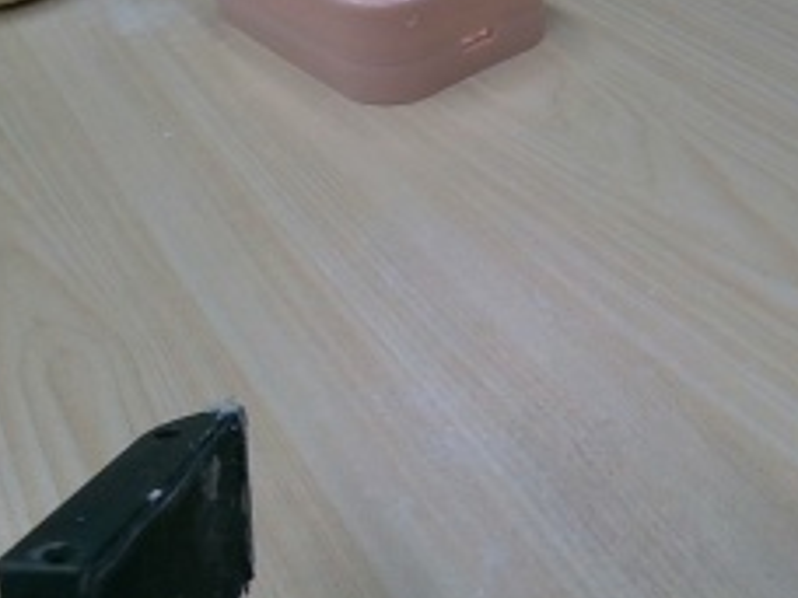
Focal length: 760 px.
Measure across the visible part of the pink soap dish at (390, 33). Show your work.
Actual size: about 10.7 cm
Edges: (253, 38), (540, 38)
Size in the image = 540 - 253 = 287 px
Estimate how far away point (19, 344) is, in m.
0.192
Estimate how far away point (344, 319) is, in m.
0.193
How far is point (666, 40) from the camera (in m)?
0.278
